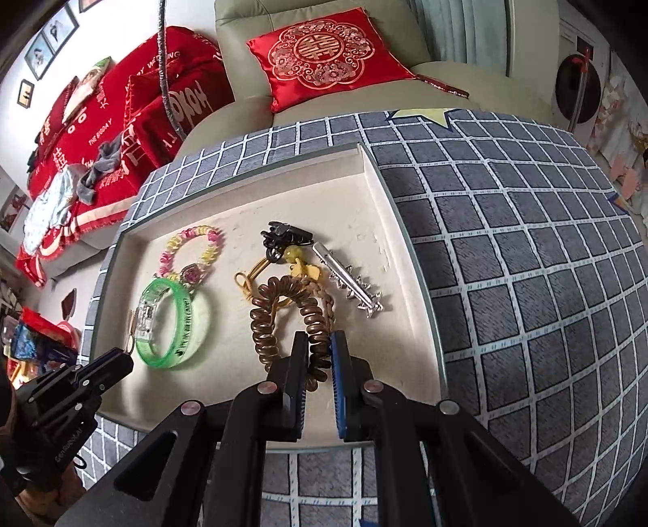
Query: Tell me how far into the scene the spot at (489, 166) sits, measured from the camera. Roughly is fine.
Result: Roughly 19 cm
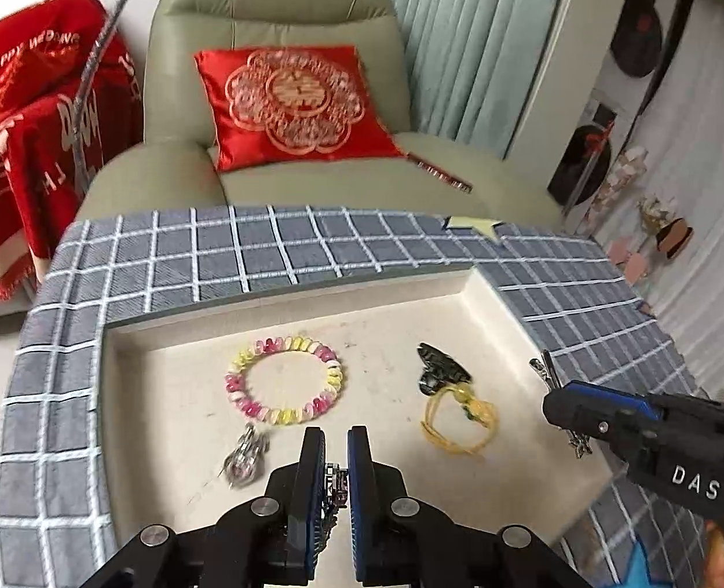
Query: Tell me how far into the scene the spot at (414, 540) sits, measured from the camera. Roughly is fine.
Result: Roughly 6 cm
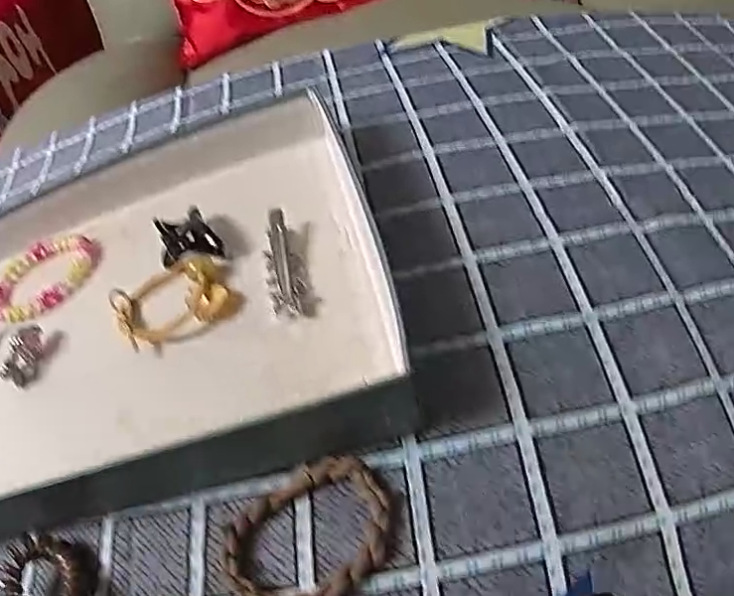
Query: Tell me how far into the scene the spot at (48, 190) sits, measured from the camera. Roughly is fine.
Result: Roughly 33 cm
